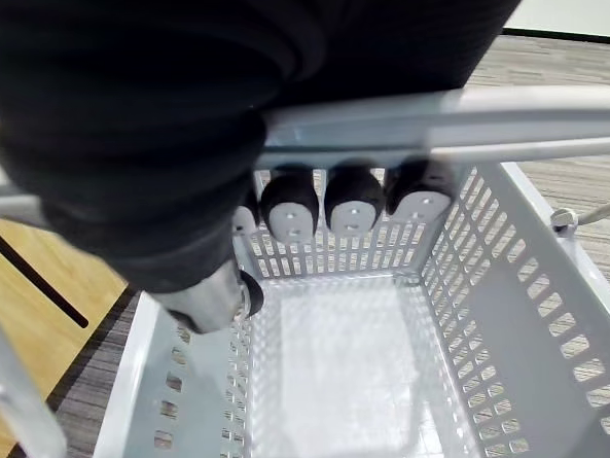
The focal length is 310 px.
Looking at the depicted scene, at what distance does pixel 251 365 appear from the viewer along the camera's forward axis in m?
0.343

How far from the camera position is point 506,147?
0.266ft

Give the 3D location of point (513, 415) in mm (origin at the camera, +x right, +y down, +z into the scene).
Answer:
(163, 146, 241)

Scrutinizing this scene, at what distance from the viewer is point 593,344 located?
0.584 feet

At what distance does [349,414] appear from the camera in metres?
0.318

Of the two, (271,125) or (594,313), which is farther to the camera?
(594,313)

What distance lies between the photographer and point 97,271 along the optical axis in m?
0.690

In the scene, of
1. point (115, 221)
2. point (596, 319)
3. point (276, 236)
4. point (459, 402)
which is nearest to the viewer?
point (115, 221)

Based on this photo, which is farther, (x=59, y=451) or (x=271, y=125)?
(x=59, y=451)

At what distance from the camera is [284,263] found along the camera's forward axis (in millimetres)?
402

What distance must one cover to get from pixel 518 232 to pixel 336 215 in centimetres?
20.4

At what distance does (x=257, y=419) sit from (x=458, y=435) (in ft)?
0.654

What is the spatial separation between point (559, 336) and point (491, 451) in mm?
146

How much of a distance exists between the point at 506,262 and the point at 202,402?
0.259m

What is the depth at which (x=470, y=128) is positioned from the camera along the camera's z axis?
0.076 m

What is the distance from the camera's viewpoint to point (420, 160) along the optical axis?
0.085m

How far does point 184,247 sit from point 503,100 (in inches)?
3.07

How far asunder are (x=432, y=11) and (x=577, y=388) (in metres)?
0.237

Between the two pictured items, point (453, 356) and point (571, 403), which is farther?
point (453, 356)

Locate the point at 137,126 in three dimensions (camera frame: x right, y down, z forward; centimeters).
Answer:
(-2.6, -1.6, 4.9)

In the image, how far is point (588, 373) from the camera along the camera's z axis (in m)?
0.188

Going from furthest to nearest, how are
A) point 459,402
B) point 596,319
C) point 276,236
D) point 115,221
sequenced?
point 459,402
point 596,319
point 276,236
point 115,221

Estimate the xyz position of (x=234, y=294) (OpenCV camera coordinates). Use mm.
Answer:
(-22, 21, 96)
